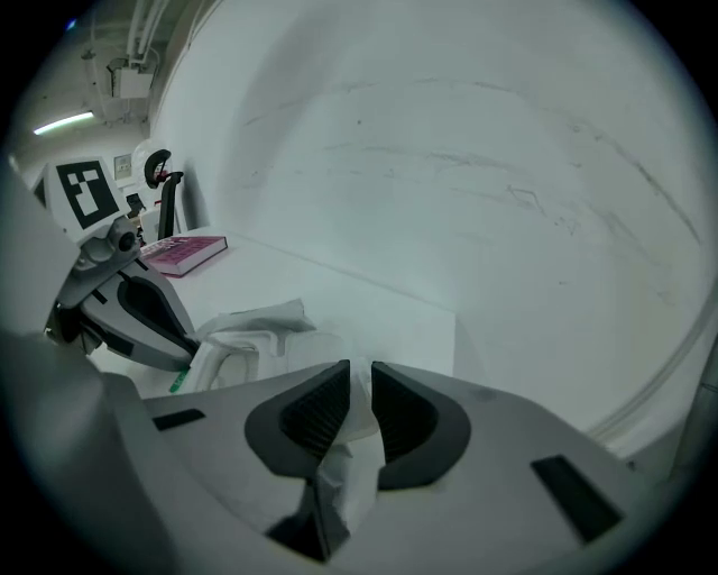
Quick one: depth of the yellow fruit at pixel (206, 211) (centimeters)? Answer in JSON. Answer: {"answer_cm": null}
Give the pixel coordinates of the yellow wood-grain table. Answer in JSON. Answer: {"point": null}
